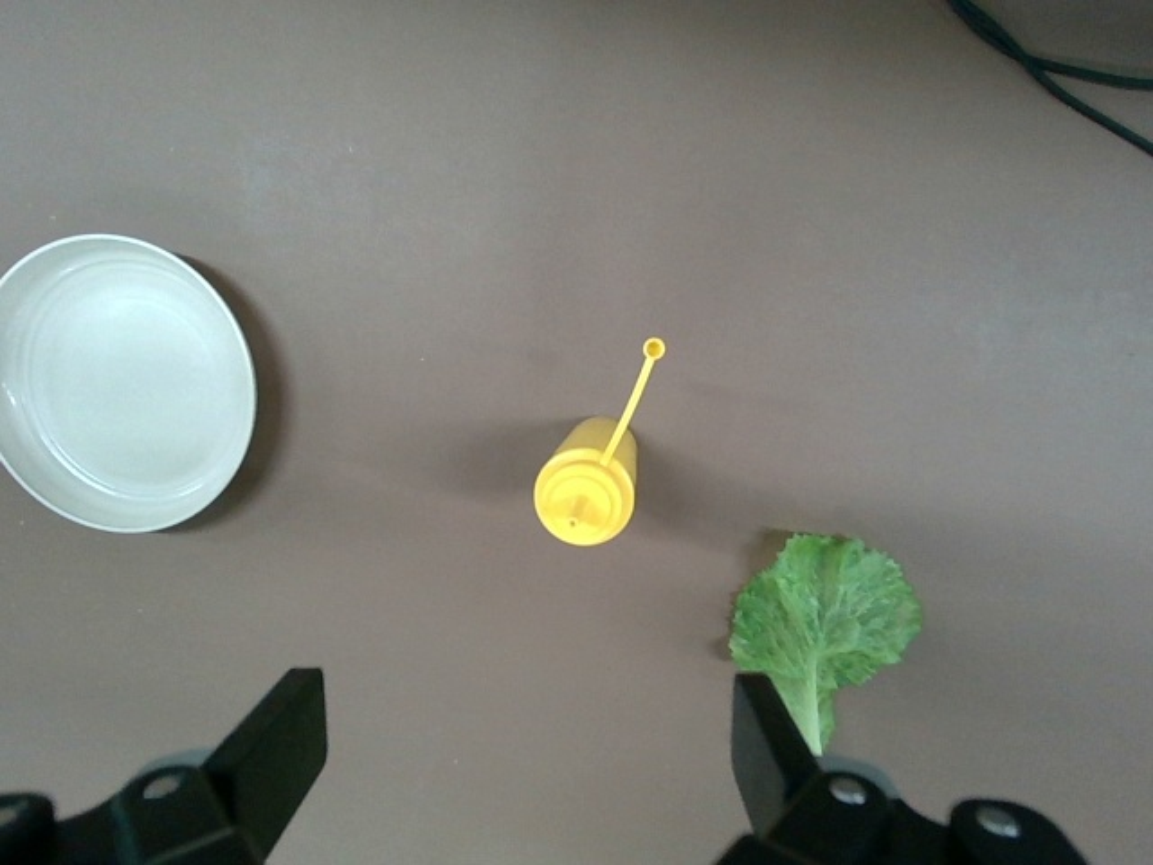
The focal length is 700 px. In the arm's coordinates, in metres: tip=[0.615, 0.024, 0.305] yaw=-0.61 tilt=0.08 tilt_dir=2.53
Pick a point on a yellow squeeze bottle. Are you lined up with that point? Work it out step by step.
Yellow squeeze bottle: at (586, 487)
Where the gripper would land: (581, 528)
Offset right in the image ≈ 0.003 m
Offset up in the image ≈ 0.019 m
Image right, in the arm's axes = (cos(yaw), sin(yaw)) = (cos(-0.61), sin(-0.61)) = (0.820, -0.573)
Image up, in the arm's axes = (-sin(yaw), cos(yaw)) = (0.573, 0.820)
Move = offset right · image right + offset up · image up = 0.003 · (0.820, -0.573) + 0.019 · (0.573, 0.820) = (0.013, 0.014) m
Goal = tip + move = (0.615, 0.024) + (0.013, 0.014) = (0.628, 0.038) m
Distance to move = √(0.013² + 0.014²) = 0.019 m
Lined up (within 0.02 m)? 0.019 < 0.02, so yes
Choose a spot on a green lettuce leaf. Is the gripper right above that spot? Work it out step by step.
Green lettuce leaf: at (831, 613)
Where the gripper would land: (581, 528)
Offset right in the image ≈ 0.152 m
Offset up in the image ≈ -0.092 m
Image right, in the arm's axes = (cos(yaw), sin(yaw)) = (cos(-0.61), sin(-0.61)) = (0.820, -0.573)
Image up, in the arm's axes = (-sin(yaw), cos(yaw)) = (0.573, 0.820)
Move = offset right · image right + offset up · image up = 0.152 · (0.820, -0.573) + (-0.092) · (0.573, 0.820) = (0.072, -0.163) m
Goal = tip + move = (0.615, 0.024) + (0.072, -0.163) = (0.687, -0.139) m
Distance to move = √(0.072² + (-0.163)²) = 0.178 m
Lined up (within 0.02 m)? 0.178 ≥ 0.02, so no
